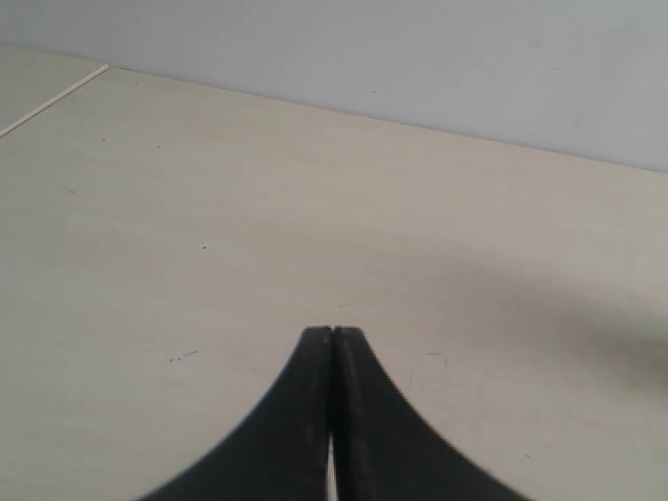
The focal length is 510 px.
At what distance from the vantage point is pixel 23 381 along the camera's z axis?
0.303 m

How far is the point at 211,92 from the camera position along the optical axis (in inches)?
26.57

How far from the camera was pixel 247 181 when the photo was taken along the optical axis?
1.679 ft

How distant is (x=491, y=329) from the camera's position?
0.386 metres

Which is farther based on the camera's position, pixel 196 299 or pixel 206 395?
pixel 196 299

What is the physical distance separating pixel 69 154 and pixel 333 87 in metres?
0.319

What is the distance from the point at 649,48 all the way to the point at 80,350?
0.621 meters

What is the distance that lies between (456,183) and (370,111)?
0.173 meters

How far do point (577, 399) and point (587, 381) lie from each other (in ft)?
0.066

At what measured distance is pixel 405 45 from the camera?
0.612m

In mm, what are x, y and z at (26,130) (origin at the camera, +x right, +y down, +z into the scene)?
(-315, -99, 535)

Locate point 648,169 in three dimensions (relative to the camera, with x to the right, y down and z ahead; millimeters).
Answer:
(395, -72, 648)

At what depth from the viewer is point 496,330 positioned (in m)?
0.386

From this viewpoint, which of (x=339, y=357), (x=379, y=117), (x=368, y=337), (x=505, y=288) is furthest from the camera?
(x=379, y=117)

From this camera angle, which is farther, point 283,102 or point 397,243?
point 283,102

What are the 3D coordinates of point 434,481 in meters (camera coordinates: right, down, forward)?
(0.012, 0.031, 0.062)

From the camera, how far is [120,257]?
0.398 meters

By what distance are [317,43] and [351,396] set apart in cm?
60.1

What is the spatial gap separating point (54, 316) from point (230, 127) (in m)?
0.316

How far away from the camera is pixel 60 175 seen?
18.81 inches

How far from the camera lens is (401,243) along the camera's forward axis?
45.9 cm

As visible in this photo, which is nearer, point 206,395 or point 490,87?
point 206,395

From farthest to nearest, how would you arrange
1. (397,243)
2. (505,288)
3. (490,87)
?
(490,87), (397,243), (505,288)
